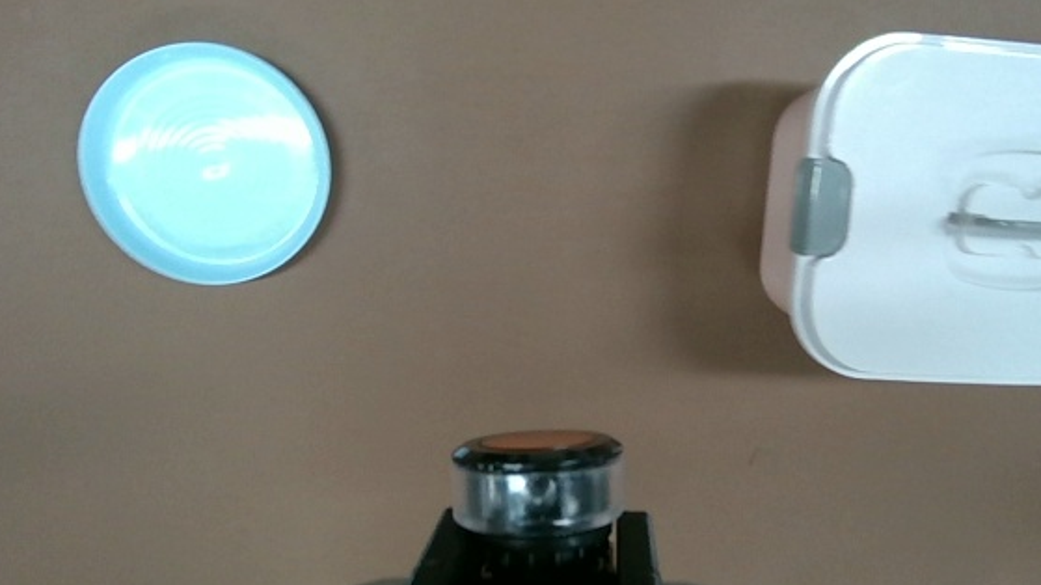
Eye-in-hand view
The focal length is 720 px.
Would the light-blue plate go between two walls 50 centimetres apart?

yes

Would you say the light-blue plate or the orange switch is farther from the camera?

light-blue plate

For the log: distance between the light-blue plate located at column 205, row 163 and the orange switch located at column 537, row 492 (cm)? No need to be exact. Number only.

54

